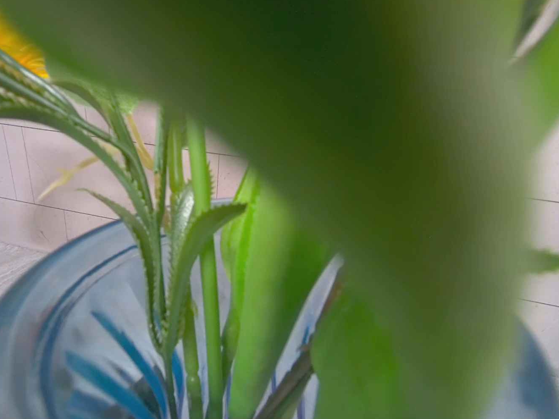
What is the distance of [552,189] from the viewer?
14.37 inches

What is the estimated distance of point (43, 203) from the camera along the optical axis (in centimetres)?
41.7

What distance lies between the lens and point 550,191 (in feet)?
1.20

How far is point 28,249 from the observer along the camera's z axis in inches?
17.06

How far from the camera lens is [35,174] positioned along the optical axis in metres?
0.41

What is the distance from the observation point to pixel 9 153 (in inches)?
15.75
